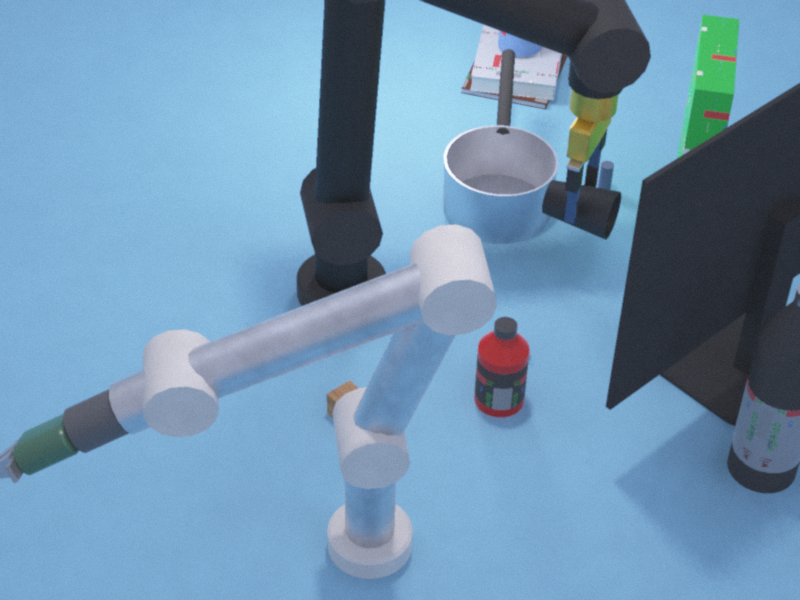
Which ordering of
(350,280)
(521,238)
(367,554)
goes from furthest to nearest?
(521,238) > (350,280) > (367,554)

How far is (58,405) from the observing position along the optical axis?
6.657 feet

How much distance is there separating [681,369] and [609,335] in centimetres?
11.7

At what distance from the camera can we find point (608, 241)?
7.520 feet

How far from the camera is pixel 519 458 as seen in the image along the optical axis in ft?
6.485

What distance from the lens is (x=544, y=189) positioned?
2242 mm

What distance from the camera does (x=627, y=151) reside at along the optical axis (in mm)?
2453

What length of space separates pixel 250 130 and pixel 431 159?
0.300 m

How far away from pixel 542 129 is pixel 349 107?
0.637 m

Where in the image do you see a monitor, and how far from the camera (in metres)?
(712, 260), 1.866 metres

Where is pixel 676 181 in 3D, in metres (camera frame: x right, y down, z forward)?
(0.306, -0.131, 1.690)

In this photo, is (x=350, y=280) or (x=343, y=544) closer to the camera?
(x=343, y=544)

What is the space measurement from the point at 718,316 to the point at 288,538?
0.618m

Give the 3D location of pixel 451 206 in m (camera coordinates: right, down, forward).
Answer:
(0.077, -0.140, 2.287)

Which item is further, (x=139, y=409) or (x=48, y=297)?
(x=48, y=297)

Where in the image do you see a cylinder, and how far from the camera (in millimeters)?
(606, 175), 2344 millimeters

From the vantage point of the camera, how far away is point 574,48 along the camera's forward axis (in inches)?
76.25

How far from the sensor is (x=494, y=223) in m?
2.254

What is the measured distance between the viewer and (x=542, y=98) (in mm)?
2535
